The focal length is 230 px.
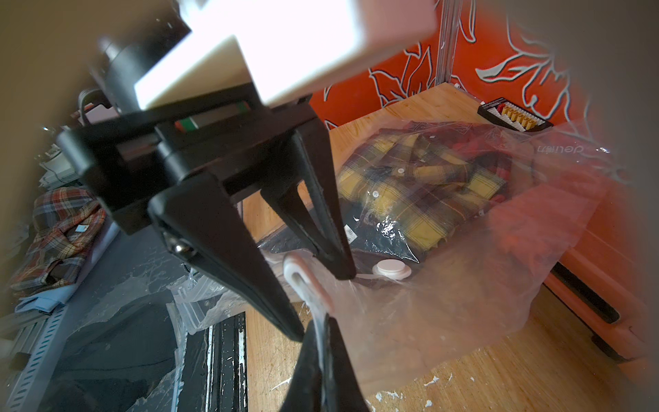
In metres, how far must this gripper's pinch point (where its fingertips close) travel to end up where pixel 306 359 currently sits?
0.02

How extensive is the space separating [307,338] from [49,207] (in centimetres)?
99.6

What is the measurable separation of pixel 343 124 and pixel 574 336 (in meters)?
0.70

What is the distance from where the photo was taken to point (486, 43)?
23.67 inches

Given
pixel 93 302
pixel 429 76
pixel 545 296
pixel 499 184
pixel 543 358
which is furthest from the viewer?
pixel 429 76

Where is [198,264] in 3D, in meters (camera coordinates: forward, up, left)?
(0.103, -0.026, 0.055)

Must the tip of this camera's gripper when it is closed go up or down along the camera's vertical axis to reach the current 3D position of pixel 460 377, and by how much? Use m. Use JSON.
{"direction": "down", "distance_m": 0.171}

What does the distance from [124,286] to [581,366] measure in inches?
34.41

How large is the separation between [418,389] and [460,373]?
6.0cm

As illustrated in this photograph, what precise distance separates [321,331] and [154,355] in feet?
1.77

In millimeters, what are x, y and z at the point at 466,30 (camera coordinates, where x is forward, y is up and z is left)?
(644, 447, -402)

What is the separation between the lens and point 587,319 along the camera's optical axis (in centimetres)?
28.8

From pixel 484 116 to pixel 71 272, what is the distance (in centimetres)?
114.6

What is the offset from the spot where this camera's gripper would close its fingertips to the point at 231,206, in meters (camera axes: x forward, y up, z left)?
(0.010, 0.049, 0.042)

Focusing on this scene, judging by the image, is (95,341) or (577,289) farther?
(95,341)

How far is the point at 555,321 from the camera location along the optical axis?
0.32 m

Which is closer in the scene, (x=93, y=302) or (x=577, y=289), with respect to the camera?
(x=577, y=289)

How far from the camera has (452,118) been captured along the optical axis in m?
0.64

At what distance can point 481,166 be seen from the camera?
436mm

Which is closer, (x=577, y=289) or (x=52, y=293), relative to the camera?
(x=577, y=289)

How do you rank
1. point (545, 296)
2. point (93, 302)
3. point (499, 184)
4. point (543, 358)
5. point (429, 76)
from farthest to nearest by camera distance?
1. point (429, 76)
2. point (93, 302)
3. point (499, 184)
4. point (545, 296)
5. point (543, 358)

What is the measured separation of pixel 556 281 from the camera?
1.047ft

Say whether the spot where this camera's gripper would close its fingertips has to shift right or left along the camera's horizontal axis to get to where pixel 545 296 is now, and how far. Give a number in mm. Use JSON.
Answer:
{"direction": "right", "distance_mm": 329}

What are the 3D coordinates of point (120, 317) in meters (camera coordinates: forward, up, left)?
(0.522, -0.244, 0.458)

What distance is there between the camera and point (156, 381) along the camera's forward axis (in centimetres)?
41.4

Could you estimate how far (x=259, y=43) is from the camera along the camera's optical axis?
0.06m

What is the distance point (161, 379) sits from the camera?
0.41 meters
